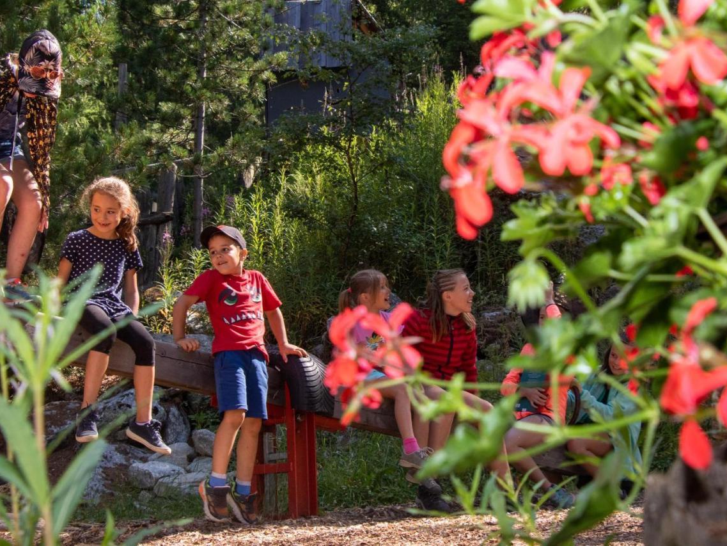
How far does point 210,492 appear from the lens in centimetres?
426

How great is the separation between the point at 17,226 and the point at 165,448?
1.25 meters

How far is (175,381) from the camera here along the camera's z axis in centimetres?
433

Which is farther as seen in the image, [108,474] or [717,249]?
[108,474]

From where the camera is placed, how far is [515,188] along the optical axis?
816 mm

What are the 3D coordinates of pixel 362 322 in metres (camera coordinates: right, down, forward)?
(0.00, 0.06, 1.06)

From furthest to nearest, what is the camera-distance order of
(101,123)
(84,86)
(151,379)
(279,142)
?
1. (101,123)
2. (279,142)
3. (84,86)
4. (151,379)

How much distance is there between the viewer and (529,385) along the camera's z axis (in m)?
1.05

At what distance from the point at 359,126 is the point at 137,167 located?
2220mm

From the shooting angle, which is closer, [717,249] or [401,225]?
[717,249]

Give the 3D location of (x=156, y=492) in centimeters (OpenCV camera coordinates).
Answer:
(-145, 154, 631)

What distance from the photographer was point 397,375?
1.04 meters

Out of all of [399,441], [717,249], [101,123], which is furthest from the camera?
[101,123]

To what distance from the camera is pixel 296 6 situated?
47.8 feet

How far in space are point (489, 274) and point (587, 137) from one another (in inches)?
289

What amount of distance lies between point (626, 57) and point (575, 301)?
17.6 ft

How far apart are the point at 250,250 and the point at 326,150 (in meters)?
1.50

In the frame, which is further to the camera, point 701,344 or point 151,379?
point 151,379

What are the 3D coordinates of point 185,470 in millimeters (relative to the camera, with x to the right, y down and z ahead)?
(-1324, 1467, 6706)

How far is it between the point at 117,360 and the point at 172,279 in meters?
4.80

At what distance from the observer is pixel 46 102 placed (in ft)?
14.4

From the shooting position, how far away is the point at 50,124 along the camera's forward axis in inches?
174

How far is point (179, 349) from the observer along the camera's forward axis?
14.3 ft
